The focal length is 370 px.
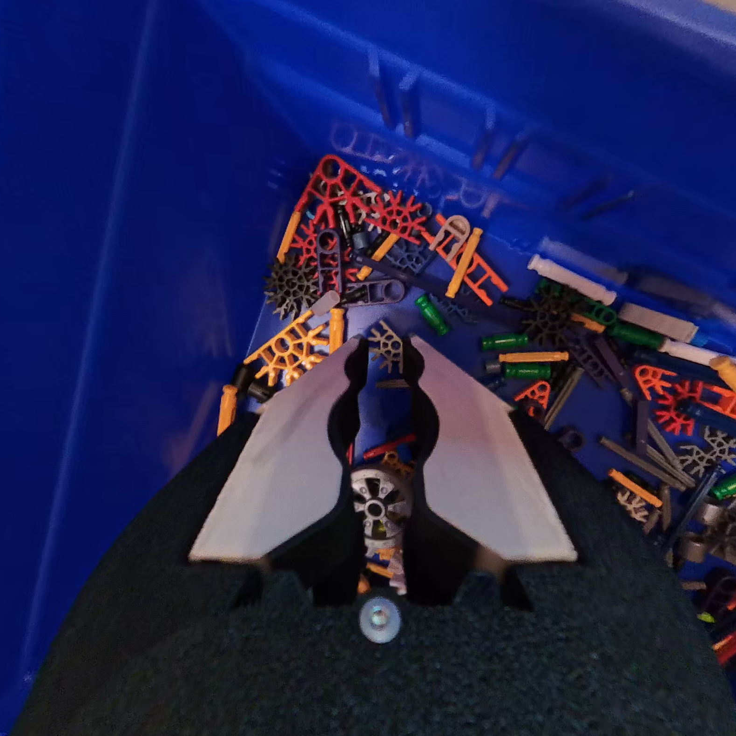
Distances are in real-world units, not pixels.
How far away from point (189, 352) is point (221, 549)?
0.271ft

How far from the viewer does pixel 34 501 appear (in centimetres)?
9.8

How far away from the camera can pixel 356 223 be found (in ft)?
0.466

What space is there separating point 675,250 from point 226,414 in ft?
0.532

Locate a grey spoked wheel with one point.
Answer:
[378,506]

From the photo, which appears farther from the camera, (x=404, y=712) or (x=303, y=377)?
(x=303, y=377)

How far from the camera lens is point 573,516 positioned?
0.067 meters

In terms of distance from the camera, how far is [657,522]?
0.154 metres

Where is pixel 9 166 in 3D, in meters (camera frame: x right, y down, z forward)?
(-0.058, -0.032, 0.065)

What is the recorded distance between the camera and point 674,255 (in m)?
0.087

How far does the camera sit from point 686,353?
0.132m

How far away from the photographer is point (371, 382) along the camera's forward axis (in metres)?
0.162

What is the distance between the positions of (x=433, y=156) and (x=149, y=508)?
0.336ft

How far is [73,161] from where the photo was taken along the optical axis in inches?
2.89

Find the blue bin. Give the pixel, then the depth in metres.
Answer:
(124, 204), 0.086 metres

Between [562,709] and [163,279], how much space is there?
0.391ft

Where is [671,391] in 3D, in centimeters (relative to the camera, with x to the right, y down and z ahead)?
(11.9, 0.9, 14.1)

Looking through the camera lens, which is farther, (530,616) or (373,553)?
(373,553)

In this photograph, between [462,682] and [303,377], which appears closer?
[462,682]
